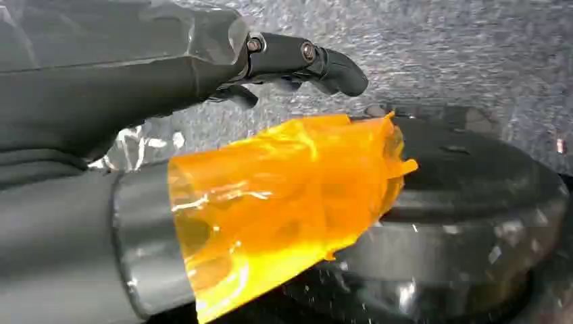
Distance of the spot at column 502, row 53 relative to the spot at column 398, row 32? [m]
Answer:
0.175 m
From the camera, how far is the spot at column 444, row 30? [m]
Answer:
0.502 m
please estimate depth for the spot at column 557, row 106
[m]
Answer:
0.465 m
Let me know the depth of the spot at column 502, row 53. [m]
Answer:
0.476 m
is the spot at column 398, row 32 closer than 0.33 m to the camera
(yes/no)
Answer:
no
